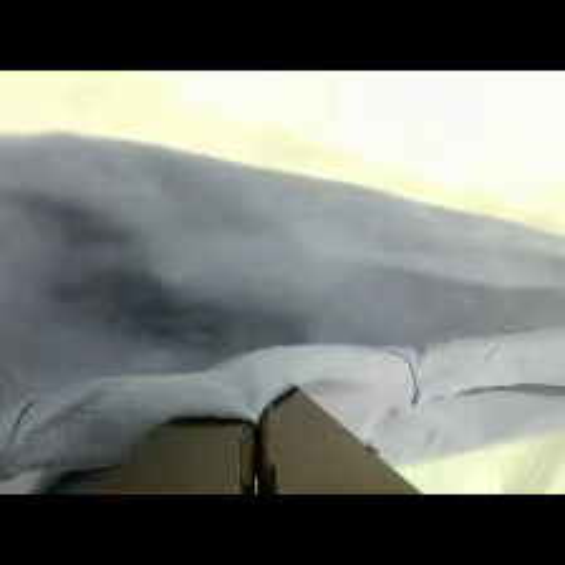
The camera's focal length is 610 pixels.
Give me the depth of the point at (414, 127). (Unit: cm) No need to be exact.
28 centimetres
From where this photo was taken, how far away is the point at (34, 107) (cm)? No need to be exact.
18 centimetres
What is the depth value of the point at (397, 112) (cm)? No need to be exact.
27 centimetres
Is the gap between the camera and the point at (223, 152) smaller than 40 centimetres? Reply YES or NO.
YES
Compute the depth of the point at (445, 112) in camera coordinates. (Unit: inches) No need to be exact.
12 inches
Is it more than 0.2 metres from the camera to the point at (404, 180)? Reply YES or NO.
YES
